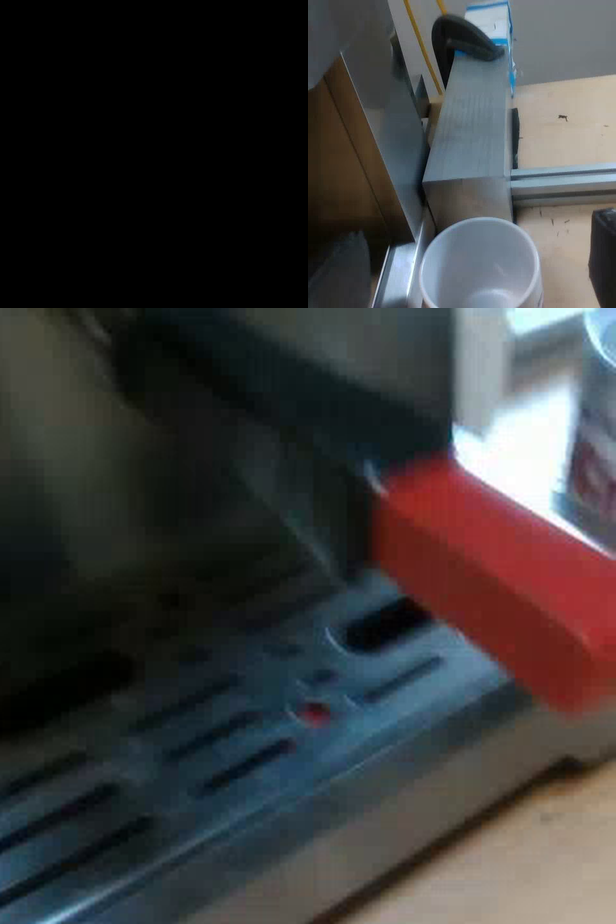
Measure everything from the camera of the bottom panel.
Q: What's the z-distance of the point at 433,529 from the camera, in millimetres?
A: 199 millimetres.
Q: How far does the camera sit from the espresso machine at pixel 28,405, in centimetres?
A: 36.1 centimetres.
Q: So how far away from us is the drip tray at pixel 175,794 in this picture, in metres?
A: 0.339 metres.
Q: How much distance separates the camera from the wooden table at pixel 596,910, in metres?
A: 0.391 metres.
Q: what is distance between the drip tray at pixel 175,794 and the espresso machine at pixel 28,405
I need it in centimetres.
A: 11.8 centimetres.
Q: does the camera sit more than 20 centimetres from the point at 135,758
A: Yes.
